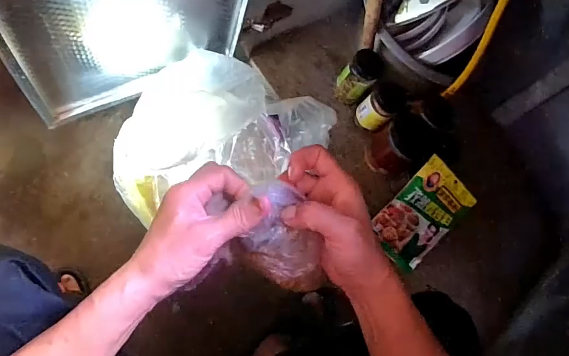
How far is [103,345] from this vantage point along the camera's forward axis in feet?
0.89

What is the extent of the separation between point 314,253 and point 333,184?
0.06 m

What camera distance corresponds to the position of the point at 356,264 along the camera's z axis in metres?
0.32

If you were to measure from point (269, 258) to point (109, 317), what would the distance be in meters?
0.14

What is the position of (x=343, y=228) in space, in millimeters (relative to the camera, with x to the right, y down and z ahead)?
(47, 40, 309)

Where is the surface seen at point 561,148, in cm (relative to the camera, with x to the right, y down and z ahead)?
(64.9, -5.8, 75.5)

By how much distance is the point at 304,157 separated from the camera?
0.34m

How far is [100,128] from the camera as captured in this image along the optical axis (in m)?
0.77

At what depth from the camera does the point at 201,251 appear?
0.952 ft

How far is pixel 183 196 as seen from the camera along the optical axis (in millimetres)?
305

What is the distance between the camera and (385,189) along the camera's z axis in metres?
0.78

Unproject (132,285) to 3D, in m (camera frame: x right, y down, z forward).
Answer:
(-0.111, 0.082, 0.275)

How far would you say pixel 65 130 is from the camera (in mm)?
762

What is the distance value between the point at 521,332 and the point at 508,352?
0.05 meters

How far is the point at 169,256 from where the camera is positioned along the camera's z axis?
28.4 centimetres
